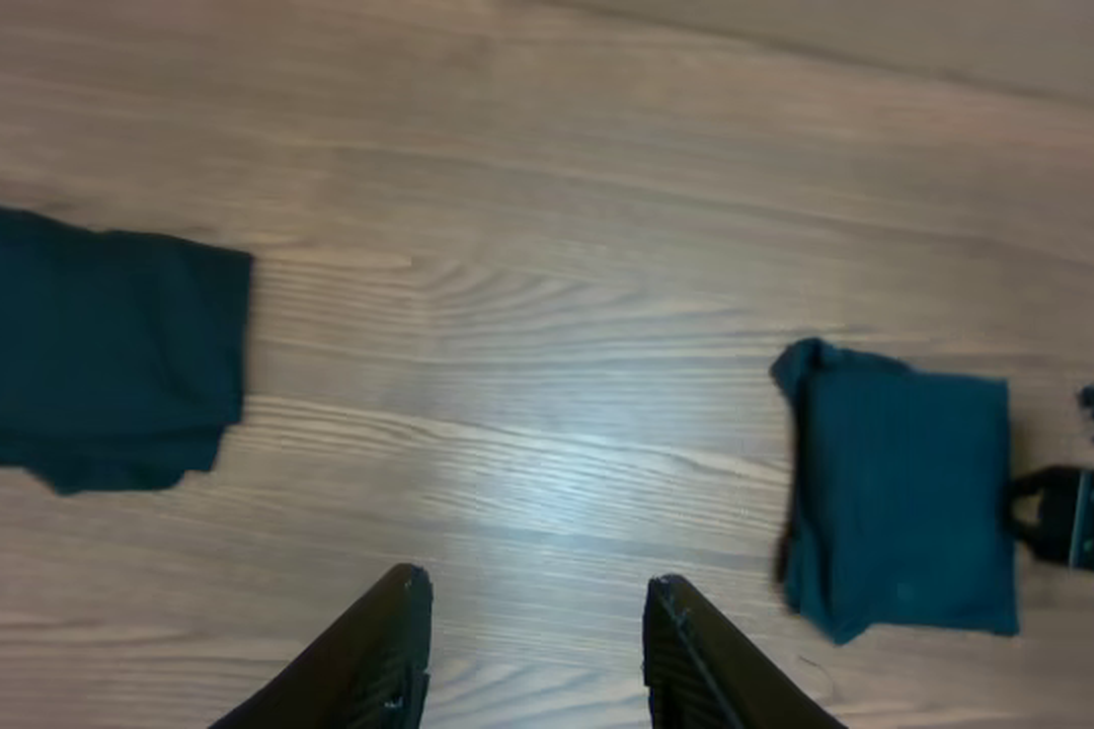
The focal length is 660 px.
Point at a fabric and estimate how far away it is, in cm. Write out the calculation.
Location: (69, 325)
Endpoints: (37, 474), (79, 230)
Size in pixels = √((79 − 37)² + (474 − 230)²) = 248 px
Real size ≈ 16.4 cm
Distance from the camera = focal length × real size ÷ size in pixels = 660 × 16.4 ÷ 248 = 43.6 cm
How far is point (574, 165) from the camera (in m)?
0.541
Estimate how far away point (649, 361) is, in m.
0.512
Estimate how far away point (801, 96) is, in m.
0.582
